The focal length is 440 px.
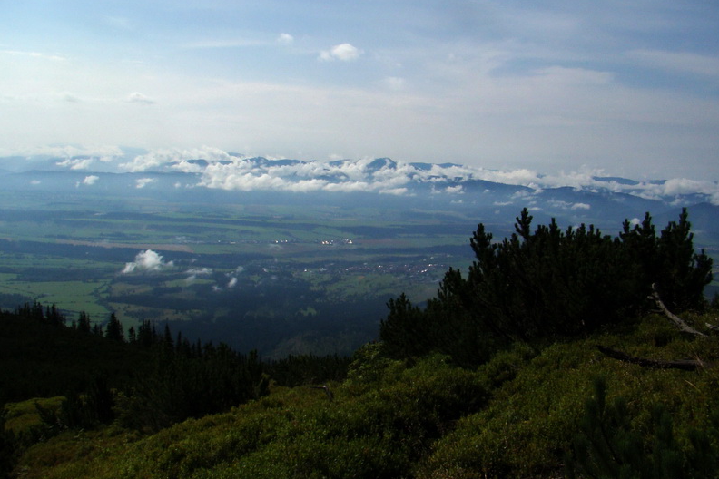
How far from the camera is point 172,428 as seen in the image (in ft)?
38.9

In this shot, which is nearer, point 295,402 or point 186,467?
point 186,467

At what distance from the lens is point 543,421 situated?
778cm

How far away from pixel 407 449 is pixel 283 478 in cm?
249

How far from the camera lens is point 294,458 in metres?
7.80

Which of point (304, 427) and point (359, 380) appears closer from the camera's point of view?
point (304, 427)

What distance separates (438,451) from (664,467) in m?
4.41

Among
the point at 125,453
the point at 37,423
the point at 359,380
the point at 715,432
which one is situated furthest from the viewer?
the point at 37,423

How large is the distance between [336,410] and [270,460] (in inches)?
85.4

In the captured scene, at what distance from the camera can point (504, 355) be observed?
1259 centimetres

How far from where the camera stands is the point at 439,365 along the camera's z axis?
14.2m

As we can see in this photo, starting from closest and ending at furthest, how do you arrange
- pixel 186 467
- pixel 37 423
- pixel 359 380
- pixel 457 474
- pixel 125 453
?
1. pixel 457 474
2. pixel 186 467
3. pixel 125 453
4. pixel 359 380
5. pixel 37 423

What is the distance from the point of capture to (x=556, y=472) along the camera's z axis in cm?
675

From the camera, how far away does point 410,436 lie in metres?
8.89

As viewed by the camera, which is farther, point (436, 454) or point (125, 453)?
point (125, 453)

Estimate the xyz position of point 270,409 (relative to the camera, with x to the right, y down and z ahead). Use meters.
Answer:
(-2.35, 4.54, 11.77)

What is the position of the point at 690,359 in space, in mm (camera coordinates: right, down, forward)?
(6608, 2410, 8760)

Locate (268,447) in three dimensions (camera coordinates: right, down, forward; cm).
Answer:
(-179, 411, 871)

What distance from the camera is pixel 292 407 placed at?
1139 centimetres

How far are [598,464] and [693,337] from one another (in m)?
8.04

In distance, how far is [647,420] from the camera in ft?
21.9

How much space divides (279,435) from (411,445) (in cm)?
275

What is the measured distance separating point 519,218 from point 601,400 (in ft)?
43.2
